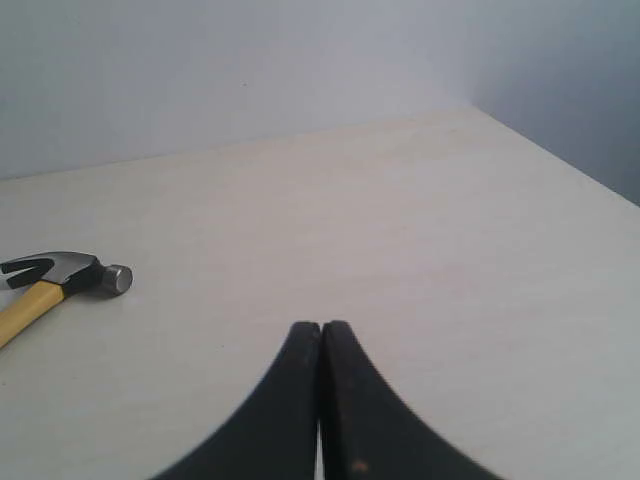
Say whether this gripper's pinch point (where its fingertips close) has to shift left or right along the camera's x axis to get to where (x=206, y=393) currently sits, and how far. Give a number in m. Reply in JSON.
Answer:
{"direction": "left", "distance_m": 0.076}

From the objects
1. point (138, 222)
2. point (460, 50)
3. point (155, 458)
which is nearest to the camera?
point (155, 458)

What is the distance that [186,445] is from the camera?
29.8 centimetres

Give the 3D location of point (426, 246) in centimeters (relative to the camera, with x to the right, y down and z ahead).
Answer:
(9.6, 2.3, 44.1)

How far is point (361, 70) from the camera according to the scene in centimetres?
65.8

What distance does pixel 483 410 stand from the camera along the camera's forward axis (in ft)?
0.98

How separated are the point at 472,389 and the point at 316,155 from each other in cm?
38.0

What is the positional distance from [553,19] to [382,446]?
74.1 cm

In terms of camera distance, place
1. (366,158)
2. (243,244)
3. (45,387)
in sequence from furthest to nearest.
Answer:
1. (366,158)
2. (243,244)
3. (45,387)

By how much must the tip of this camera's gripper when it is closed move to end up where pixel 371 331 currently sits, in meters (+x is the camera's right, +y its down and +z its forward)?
(0.037, 0.047, 0.240)

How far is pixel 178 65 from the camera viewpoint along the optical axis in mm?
609

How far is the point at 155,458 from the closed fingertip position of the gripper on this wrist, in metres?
0.23

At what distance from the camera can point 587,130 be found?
789 millimetres

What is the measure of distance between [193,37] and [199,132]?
4.82 inches

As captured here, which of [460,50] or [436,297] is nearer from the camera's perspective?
[436,297]

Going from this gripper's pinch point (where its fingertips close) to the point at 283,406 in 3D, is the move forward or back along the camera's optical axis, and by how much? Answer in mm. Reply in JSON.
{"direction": "back", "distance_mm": 41}

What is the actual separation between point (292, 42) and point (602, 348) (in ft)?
1.57

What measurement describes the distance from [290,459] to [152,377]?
31.1 cm

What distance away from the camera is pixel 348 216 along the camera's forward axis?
0.49 m

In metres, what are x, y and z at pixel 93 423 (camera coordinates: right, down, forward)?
(-0.143, 0.129, 0.317)

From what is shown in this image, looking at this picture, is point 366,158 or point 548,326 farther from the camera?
point 366,158

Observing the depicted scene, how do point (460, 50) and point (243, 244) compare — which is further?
point (460, 50)

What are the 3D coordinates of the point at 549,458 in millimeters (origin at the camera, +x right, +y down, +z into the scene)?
(125, 129, 270)

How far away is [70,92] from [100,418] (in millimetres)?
430

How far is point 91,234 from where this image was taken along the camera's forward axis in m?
0.51

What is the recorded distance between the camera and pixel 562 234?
1.436 ft

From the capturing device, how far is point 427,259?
1.393 ft
